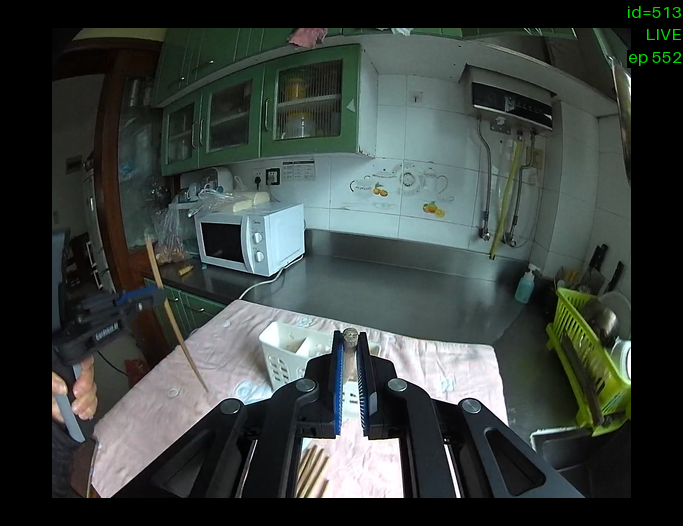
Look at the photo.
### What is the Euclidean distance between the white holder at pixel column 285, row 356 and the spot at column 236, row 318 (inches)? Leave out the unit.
14.7

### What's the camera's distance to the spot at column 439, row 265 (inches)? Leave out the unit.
41.1

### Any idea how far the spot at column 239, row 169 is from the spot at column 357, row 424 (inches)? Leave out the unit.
51.5

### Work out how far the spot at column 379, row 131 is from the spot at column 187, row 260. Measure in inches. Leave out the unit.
44.3

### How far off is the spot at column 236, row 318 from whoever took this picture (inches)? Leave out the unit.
25.8

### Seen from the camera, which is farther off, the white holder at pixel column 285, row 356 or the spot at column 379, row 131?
spot at column 379, row 131

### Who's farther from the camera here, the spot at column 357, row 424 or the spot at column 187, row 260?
spot at column 187, row 260

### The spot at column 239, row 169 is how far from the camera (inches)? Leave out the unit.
46.9

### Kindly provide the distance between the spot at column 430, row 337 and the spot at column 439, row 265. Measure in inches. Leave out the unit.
20.1

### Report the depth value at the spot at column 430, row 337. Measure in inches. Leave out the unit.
24.3

